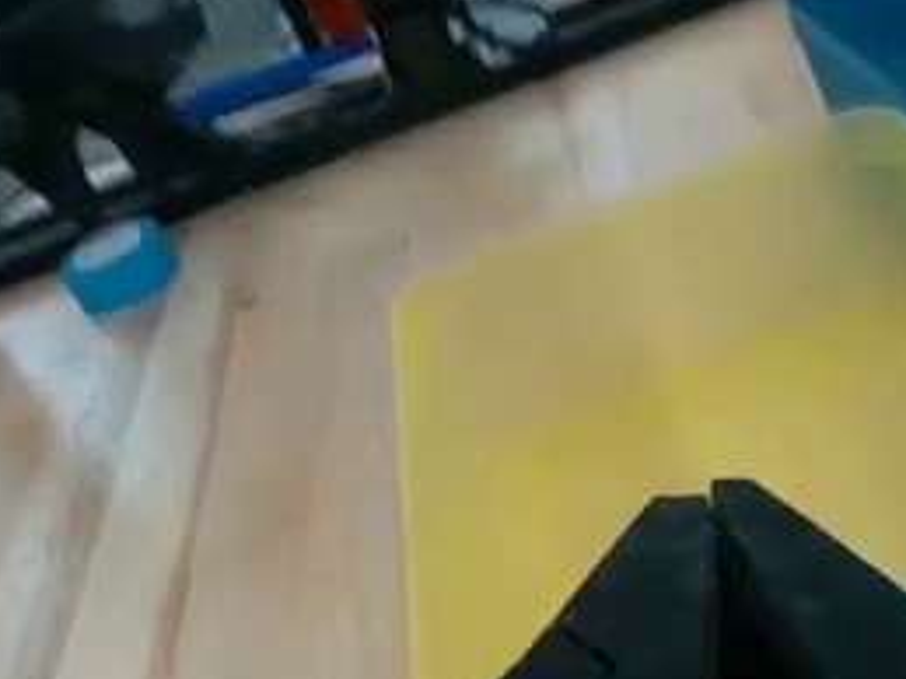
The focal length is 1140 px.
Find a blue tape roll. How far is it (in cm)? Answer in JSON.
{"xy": [117, 271], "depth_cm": 63.1}
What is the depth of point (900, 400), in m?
0.367
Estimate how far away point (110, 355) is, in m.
0.596
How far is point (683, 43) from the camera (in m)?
0.688
